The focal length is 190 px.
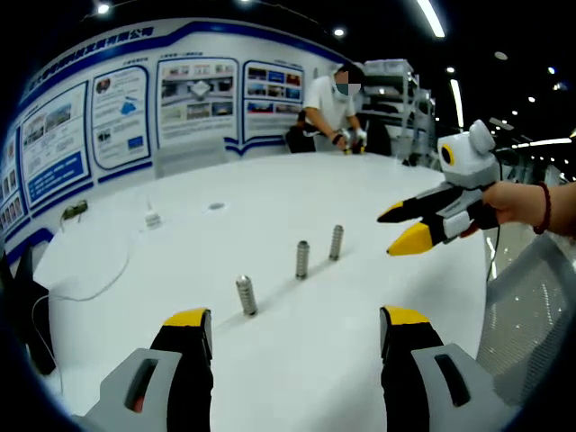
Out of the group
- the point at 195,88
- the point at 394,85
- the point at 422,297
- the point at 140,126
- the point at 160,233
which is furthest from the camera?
the point at 394,85

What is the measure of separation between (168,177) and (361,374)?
102.3cm

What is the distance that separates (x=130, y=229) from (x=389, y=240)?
598mm

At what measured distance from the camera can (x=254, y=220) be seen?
40.4 cm

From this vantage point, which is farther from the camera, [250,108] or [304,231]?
[250,108]

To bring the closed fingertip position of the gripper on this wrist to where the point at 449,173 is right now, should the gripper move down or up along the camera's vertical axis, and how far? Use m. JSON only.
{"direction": "up", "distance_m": 0.120}

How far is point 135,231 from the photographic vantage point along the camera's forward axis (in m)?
0.344

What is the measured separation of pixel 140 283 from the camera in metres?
0.218

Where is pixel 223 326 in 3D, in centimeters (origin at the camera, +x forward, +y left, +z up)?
(18.3, 7.8, -12.0)

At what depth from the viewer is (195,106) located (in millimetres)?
1601

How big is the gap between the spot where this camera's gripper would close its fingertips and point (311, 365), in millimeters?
89

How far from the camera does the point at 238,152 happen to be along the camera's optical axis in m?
2.206

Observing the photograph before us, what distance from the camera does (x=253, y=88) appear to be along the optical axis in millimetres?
1915

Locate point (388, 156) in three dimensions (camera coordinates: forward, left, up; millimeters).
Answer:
(2070, -1199, 806)

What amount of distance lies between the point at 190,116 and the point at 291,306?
7.095ft

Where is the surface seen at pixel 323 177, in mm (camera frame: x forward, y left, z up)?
(734, -124, 170)

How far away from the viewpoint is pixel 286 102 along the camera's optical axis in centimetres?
228.7

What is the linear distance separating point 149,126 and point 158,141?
8.24 inches

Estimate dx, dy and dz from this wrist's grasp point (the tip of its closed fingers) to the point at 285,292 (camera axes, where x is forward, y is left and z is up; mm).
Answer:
(120, 12, -34)

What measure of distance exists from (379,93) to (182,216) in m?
4.187

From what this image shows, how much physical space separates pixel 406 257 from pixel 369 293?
4.79 inches

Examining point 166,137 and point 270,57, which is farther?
point 270,57

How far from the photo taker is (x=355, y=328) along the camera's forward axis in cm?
18.3

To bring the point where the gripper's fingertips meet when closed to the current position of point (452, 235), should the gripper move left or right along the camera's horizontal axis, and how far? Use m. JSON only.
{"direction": "right", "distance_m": 0.146}

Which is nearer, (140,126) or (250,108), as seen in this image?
(140,126)

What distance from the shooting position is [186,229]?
36.5cm

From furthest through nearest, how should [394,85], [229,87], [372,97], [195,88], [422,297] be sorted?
[372,97], [394,85], [229,87], [195,88], [422,297]
